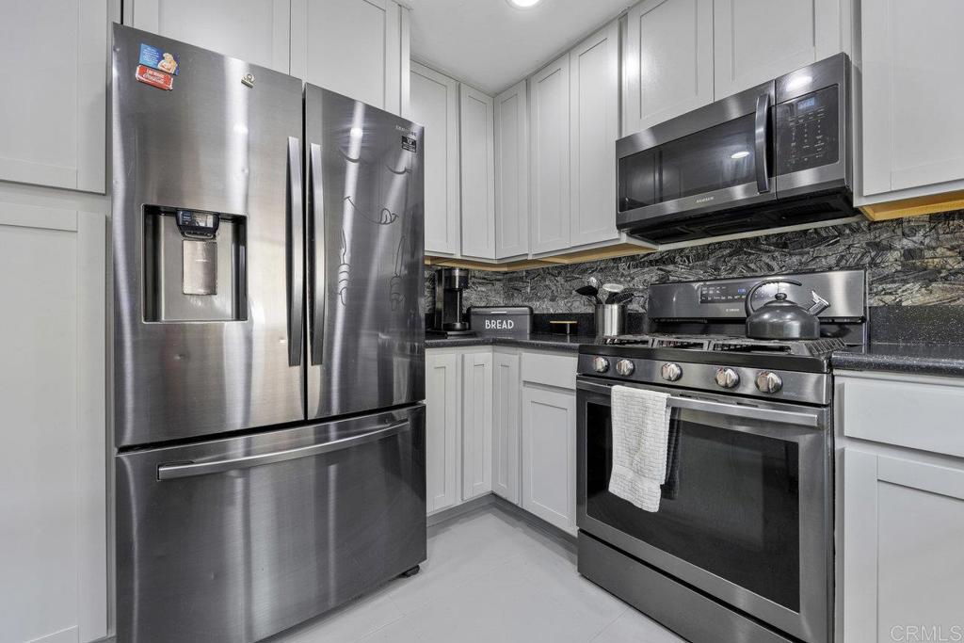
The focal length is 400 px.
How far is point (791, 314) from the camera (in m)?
1.307
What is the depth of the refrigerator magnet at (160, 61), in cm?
115.5
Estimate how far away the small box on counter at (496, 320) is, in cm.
235.7
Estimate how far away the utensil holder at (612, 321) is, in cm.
193.4
